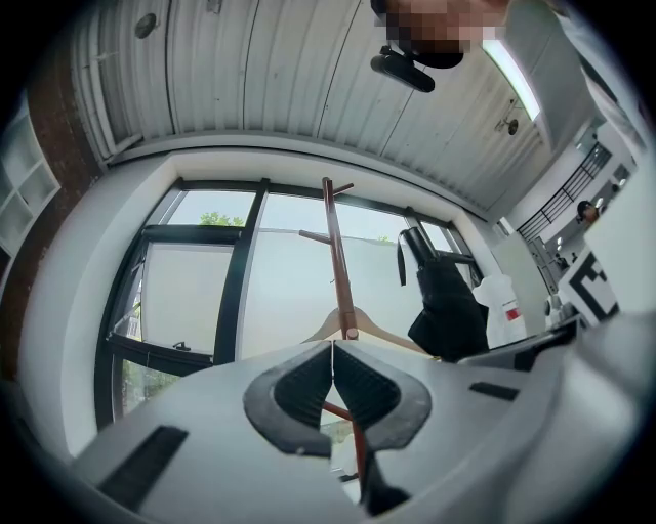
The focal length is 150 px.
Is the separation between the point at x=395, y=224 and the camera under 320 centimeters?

yes

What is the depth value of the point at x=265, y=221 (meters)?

1.205

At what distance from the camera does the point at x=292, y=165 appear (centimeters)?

124.8

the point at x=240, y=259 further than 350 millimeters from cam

yes

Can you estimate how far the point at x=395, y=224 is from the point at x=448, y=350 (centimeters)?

172.9

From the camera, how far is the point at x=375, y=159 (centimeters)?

137.3

